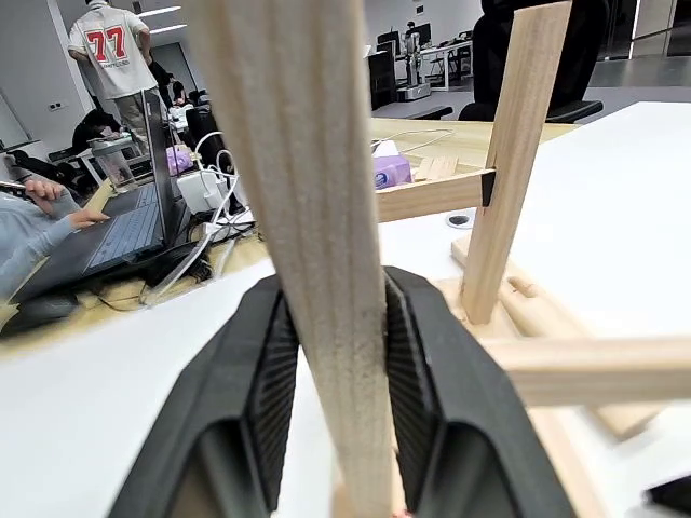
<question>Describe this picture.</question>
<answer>A dark gripper holds a pale wooden bar over a white table with other wooden pieces on it, while a laptop, cables and people can be seen in an office-like room behind.</answer>
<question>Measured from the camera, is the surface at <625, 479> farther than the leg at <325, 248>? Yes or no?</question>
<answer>yes</answer>
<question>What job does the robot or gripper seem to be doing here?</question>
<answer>It seems to be putting together or handling a frame made of wooden pieces.</answer>
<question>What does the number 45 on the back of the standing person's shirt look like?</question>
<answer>The number is 77, not 45, and it's red.</answer>
